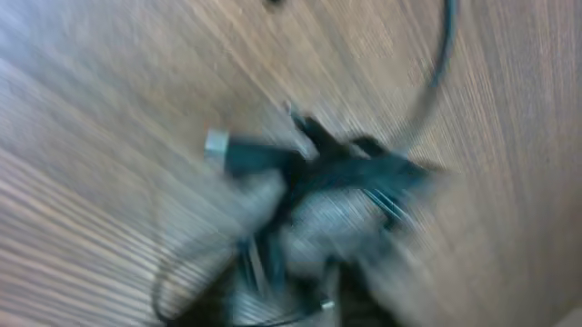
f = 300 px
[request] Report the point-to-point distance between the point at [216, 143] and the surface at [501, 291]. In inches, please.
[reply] 20.2 inches
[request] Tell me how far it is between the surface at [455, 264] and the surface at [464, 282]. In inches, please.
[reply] 2.2 inches
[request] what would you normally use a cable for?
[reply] carrying power or data
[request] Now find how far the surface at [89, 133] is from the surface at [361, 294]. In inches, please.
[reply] 6.4 inches
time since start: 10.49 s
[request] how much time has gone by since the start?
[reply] 10.49 s
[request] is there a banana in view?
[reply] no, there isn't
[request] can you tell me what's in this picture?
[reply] a blurry view of a tangle of dark cables or cords lying on a brownish wood-grain surface.
